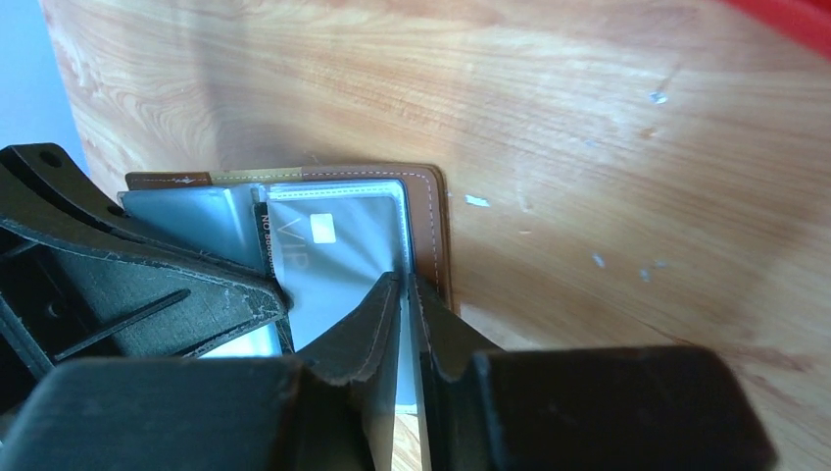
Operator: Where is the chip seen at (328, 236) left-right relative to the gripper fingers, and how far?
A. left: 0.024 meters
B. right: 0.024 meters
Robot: A.
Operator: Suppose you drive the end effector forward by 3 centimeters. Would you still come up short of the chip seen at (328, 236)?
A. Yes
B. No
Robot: B.
